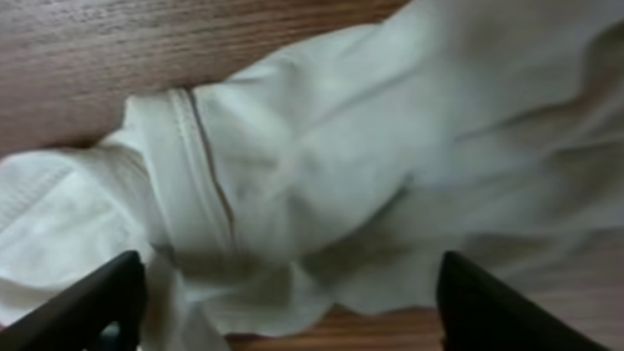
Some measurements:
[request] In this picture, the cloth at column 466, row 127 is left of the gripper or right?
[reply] I'm going with right.
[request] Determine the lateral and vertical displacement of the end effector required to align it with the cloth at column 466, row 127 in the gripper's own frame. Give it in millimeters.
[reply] Move 50mm right and 22mm up.
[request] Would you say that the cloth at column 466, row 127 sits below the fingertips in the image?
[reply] No.
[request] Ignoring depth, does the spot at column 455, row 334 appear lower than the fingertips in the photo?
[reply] Yes.
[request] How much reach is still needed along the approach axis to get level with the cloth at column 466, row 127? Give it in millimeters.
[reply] About 33mm along the axis.
